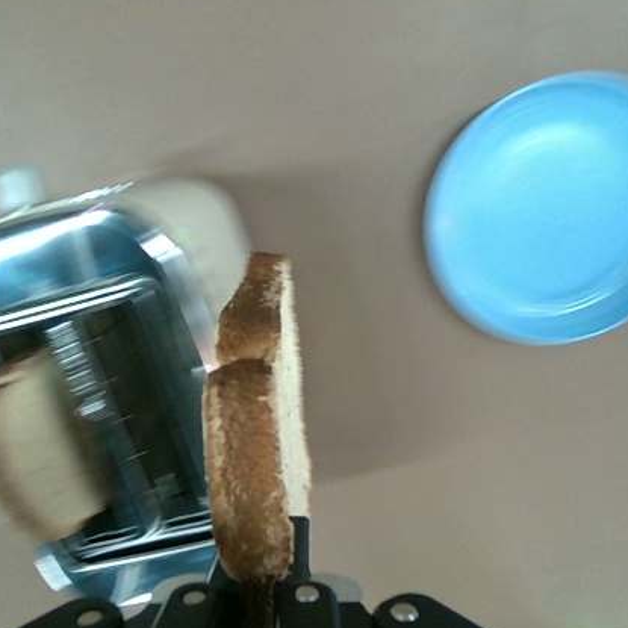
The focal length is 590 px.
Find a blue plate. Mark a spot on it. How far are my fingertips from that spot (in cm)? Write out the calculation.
Where the fingertips would meet: pixel (267, 550), depth ≈ 16.4 cm
Blue plate: pixel (566, 212), depth ≈ 45.0 cm
Forward = object depth − fingertip depth = 45.0 − 16.4 = 28.6 cm
Right of the fingertips ≈ 21.3 cm
Down from the fingertips ≈ -15.2 cm
Straight-line distance = √(forward² + right² + down²) = √(28.6² + 21.3² + (-15.2)²) = 38.8 cm
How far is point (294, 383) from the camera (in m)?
0.173
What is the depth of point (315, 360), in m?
0.506
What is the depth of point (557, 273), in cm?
46.5
